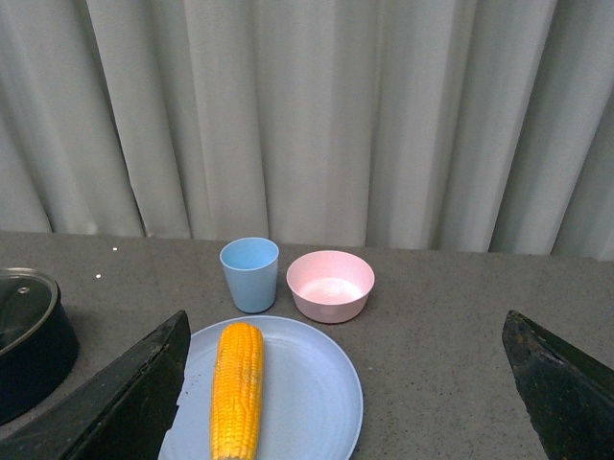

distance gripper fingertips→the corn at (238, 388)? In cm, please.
30.3 centimeters

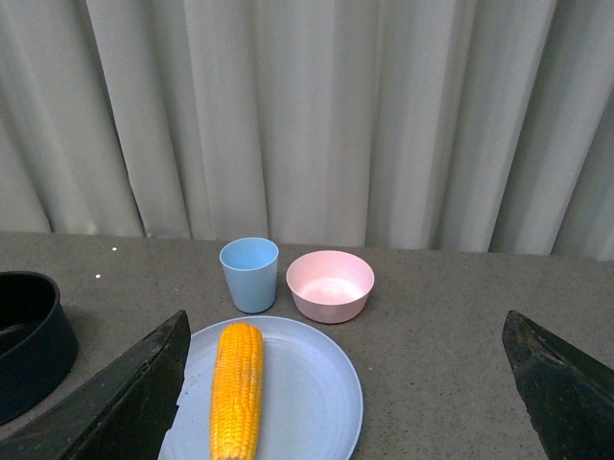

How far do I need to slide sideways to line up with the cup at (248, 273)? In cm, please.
Left 8.2 centimeters

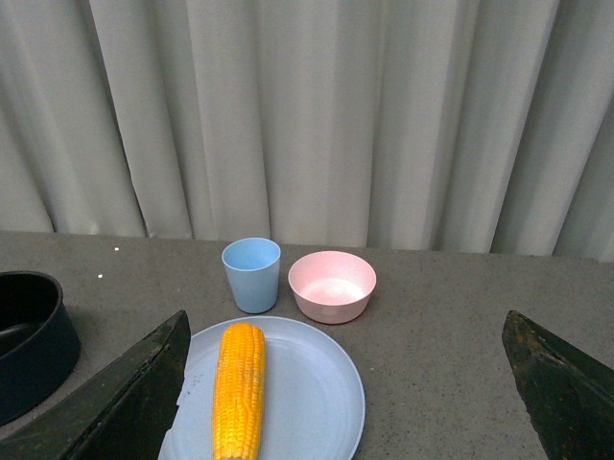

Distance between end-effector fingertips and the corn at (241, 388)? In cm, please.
30.1 centimeters

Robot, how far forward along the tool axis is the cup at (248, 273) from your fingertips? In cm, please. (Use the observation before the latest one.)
31.2 centimeters

